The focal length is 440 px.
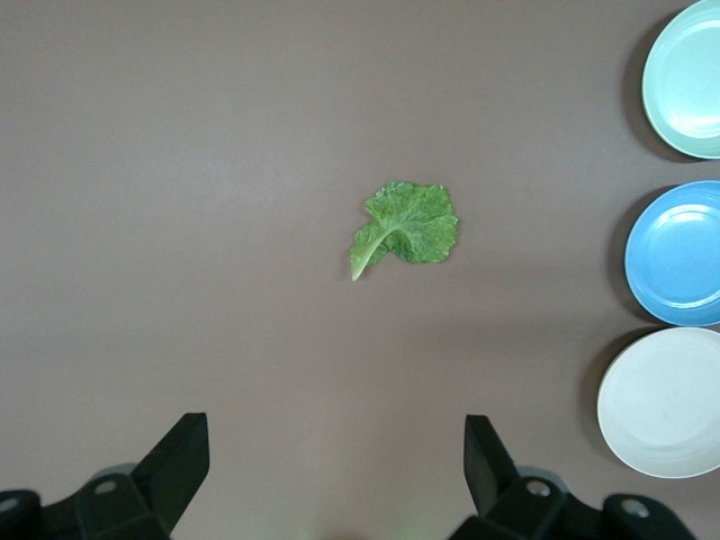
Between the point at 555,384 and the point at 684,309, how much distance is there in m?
0.201

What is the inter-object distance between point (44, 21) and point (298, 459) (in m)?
0.719

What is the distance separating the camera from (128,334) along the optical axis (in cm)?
65.3

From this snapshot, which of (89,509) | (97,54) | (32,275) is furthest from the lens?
(32,275)

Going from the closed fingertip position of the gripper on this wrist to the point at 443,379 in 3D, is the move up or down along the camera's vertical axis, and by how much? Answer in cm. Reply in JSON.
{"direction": "down", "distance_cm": 9.3}

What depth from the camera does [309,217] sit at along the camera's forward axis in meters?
0.617

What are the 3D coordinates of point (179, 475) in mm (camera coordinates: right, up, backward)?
(-55, -60, -129)

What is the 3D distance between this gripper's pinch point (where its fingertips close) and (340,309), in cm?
47.1

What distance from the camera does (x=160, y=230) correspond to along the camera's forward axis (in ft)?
2.060

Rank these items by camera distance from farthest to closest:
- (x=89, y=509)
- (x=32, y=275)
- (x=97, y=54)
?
(x=32, y=275)
(x=97, y=54)
(x=89, y=509)

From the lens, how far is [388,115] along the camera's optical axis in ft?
1.946

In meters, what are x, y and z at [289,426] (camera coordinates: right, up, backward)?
(-0.113, -0.232, -0.664)

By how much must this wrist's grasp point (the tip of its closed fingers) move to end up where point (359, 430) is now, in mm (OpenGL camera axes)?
(4, -174, -496)

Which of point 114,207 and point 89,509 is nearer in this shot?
point 89,509

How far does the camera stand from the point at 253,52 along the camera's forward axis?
1.929ft

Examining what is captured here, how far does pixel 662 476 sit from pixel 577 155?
478 mm

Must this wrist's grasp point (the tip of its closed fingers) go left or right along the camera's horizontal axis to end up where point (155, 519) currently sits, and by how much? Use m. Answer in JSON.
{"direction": "left", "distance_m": 0.032}

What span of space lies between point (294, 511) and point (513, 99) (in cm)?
69.2

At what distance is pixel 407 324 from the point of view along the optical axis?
0.634 meters

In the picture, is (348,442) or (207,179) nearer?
(207,179)

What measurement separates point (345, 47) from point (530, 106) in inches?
10.26

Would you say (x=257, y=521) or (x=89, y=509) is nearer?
(x=89, y=509)

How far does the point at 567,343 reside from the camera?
0.628 metres

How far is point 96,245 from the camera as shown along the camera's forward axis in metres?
0.635

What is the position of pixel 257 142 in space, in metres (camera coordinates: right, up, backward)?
(-0.148, 0.184, -0.605)

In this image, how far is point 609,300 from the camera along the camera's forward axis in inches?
24.31

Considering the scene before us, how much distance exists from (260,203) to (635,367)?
1.911ft
